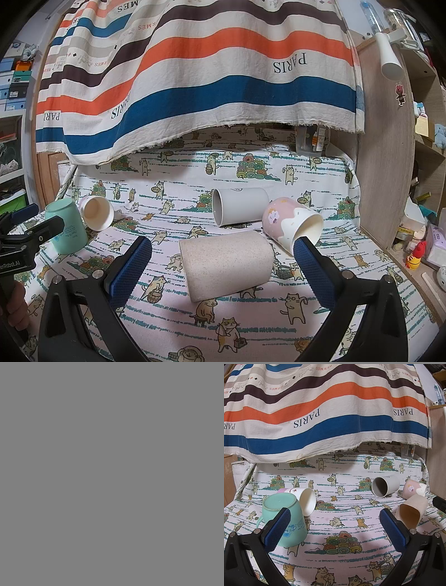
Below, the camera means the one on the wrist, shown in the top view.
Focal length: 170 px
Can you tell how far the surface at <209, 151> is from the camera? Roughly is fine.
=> 44 cm.
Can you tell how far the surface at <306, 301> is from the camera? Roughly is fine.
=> 17 cm.
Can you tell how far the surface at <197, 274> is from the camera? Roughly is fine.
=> 16 cm.
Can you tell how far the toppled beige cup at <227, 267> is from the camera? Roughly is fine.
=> 17 cm.
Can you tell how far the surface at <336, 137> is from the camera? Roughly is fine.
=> 44 cm.
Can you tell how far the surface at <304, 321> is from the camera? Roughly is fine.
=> 14 cm.
